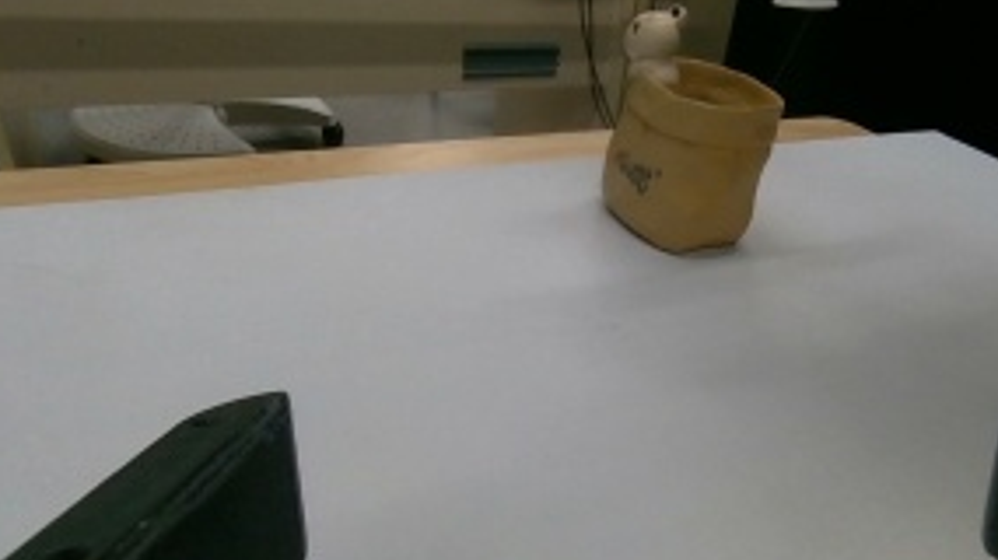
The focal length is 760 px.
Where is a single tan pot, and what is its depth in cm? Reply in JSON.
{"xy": [691, 155], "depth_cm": 36.0}
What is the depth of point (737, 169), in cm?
36.5
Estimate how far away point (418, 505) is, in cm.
23.1
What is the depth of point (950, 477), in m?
0.272
